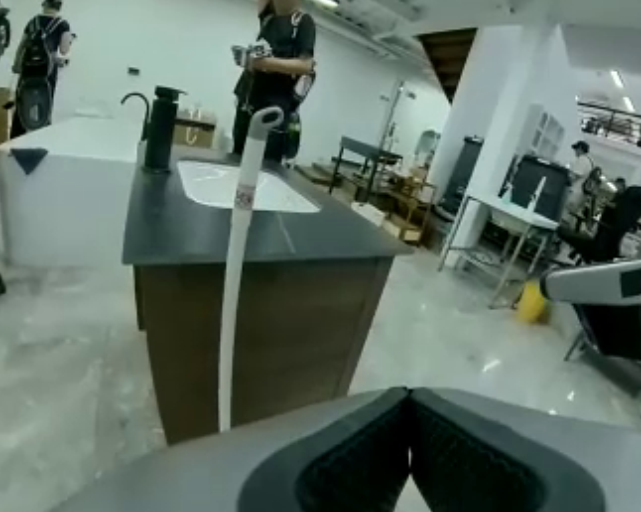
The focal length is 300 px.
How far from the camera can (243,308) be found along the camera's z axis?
1.629ft

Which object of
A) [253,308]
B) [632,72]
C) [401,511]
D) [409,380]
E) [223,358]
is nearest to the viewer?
[223,358]

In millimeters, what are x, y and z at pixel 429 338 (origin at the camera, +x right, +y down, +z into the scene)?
(594, 473, 1574)

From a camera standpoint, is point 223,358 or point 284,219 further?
point 284,219

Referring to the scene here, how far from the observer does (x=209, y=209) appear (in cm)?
52.1

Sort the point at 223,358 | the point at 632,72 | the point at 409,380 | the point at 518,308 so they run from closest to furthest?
the point at 223,358 < the point at 409,380 < the point at 518,308 < the point at 632,72

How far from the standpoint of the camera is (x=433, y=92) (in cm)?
516.3

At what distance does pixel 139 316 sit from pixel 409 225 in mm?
2571

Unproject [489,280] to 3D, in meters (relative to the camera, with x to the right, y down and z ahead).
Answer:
(1.624, 0.259, 2.603)

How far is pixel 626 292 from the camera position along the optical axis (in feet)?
0.46

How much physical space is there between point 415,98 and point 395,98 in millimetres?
557

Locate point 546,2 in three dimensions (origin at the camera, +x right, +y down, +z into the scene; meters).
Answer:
(1.905, -2.384, 1.701)

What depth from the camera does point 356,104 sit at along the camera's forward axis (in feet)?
16.44

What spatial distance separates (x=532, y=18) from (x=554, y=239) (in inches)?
86.69

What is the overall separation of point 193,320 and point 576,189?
3.39 meters

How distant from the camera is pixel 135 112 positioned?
3882mm

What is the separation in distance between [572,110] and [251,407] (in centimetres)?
585.0

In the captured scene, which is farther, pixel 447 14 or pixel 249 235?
pixel 447 14

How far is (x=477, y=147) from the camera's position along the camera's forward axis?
2905 mm

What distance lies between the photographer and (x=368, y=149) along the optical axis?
3.38m

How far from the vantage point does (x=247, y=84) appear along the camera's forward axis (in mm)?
1681

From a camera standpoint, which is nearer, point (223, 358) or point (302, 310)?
point (223, 358)

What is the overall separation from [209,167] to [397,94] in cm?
514.1
